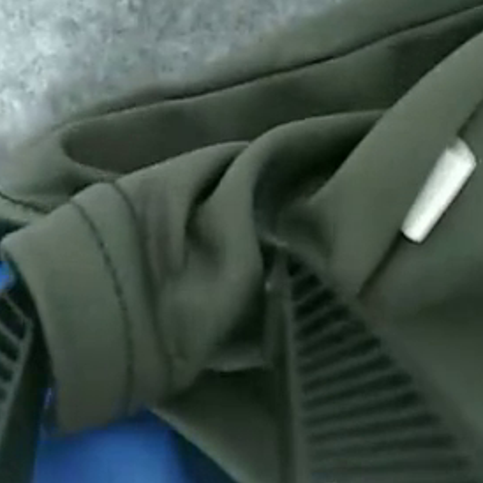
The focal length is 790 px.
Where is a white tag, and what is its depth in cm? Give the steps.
Position in the image: (455, 166)
Opposite edges: (407, 238), (468, 147)
Span in pixels = √((468 − 407)² + (238 − 147)²) = 110 px
Physical span ≈ 1.8 cm
Distance from the camera = focal length × physical span ÷ span in pixels = 790 × 1.8 ÷ 110 = 12.9 cm
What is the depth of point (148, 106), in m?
0.150
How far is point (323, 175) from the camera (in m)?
0.136
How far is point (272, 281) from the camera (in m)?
0.122
